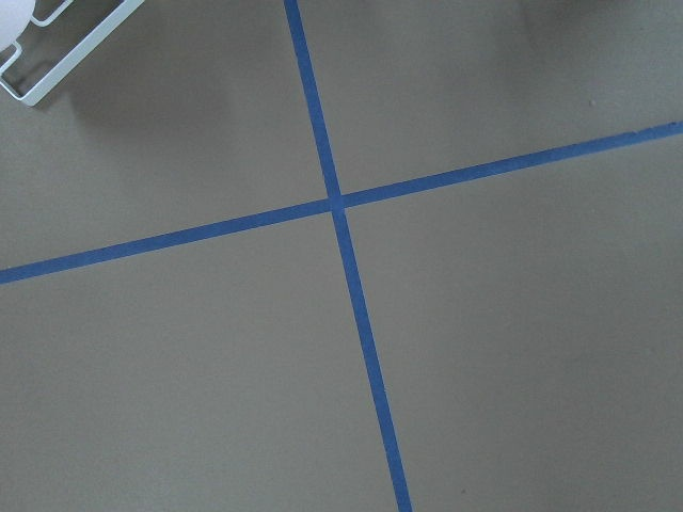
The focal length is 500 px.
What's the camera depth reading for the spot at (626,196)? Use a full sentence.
The spot at (626,196) lies at roughly 37.5 cm from the camera.
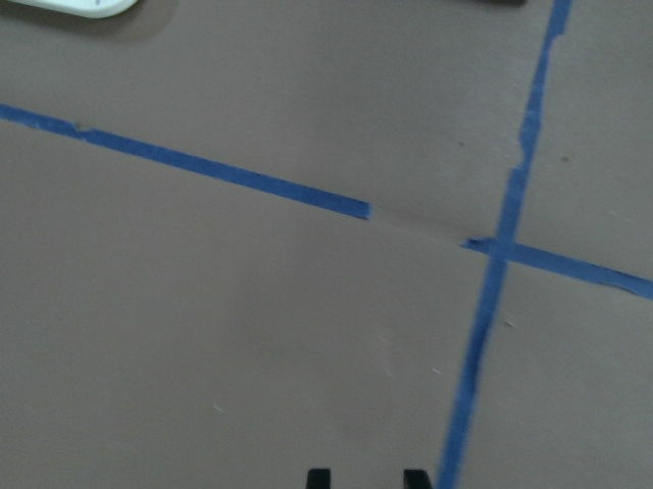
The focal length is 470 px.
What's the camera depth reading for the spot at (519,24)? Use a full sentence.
The spot at (519,24) lies at roughly 27.3 cm from the camera.
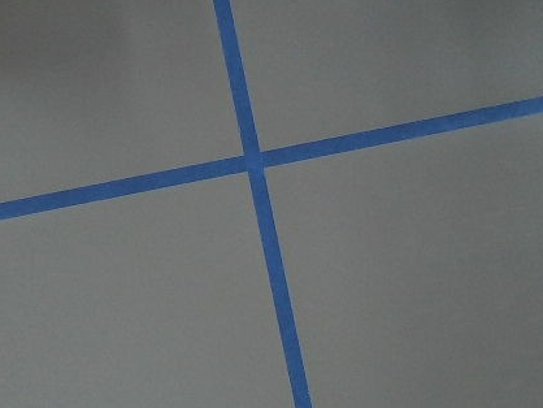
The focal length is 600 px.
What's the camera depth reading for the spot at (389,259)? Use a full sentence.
The spot at (389,259) lies at roughly 37.0 cm from the camera.
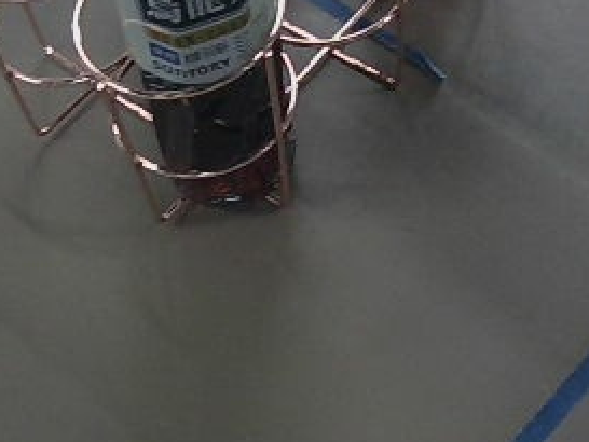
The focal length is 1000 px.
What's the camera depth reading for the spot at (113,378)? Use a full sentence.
The spot at (113,378) lies at roughly 45.4 cm from the camera.
